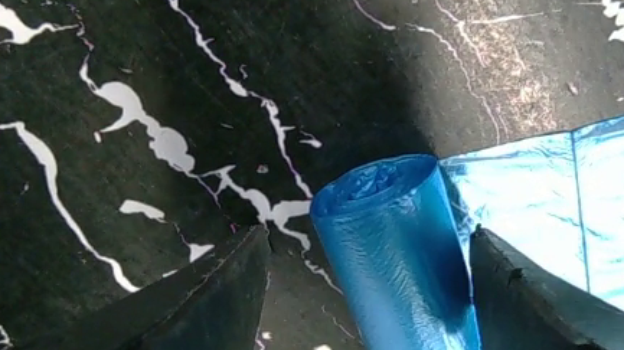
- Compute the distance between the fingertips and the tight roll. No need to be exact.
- Estimated at 28mm.
